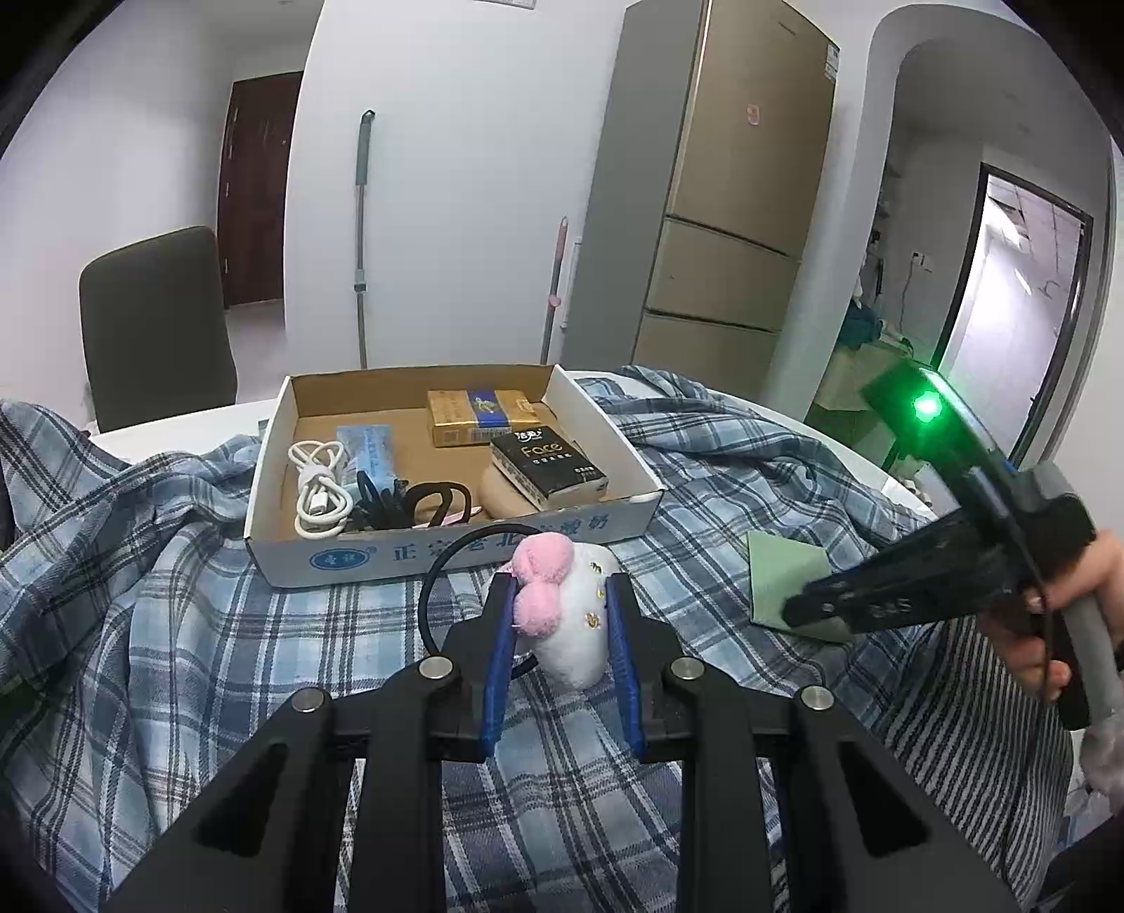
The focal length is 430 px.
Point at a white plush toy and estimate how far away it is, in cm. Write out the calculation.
Position in the image: (560, 600)
Edge pixels: (547, 672), (565, 535)
Span in pixels = √((565 - 547)² + (672 - 535)²) = 138 px
Actual span ≈ 4.0 cm
Distance from the camera = focal length × actual span / span in pixels = 430 × 4.0 / 138 = 12.5 cm
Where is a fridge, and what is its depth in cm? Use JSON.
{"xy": [716, 125], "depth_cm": 72.7}
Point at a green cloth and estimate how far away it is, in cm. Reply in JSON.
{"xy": [782, 565], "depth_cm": 27.3}
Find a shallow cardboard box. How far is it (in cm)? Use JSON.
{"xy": [314, 404], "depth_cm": 31.3}
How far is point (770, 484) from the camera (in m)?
0.367
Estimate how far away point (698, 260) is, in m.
0.954
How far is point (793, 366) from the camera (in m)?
1.437
